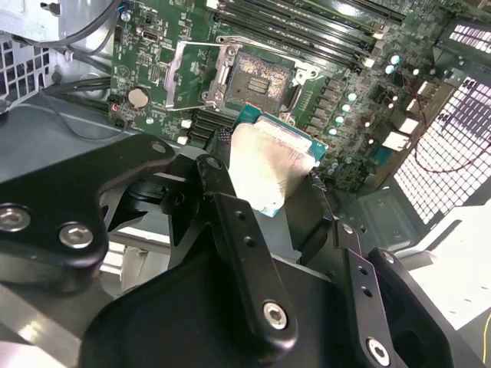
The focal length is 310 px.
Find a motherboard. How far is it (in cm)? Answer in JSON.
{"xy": [330, 67], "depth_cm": 29.3}
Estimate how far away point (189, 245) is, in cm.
9.6
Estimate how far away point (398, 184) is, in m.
0.310
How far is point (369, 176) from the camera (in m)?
0.337
